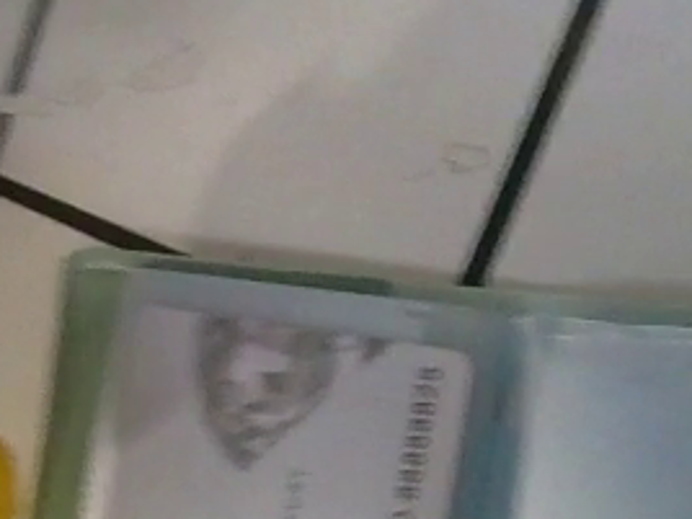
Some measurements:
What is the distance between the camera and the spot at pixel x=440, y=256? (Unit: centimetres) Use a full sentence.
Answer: The estimated depth of the spot at pixel x=440, y=256 from the camera is 15.0 centimetres.
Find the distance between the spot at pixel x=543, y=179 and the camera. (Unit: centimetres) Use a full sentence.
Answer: The spot at pixel x=543, y=179 is at a depth of 14.5 centimetres.
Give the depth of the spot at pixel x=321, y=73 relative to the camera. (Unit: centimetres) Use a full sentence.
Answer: The camera sees the spot at pixel x=321, y=73 at a depth of 16.4 centimetres.
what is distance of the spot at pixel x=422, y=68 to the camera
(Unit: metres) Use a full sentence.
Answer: The camera sees the spot at pixel x=422, y=68 at a depth of 0.156 metres.
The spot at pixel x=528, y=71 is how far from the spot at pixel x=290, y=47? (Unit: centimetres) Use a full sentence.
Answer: The 3D distance between the spot at pixel x=290, y=47 and the spot at pixel x=528, y=71 comes to 3.9 centimetres.
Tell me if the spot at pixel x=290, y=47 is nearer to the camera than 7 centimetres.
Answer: Nope
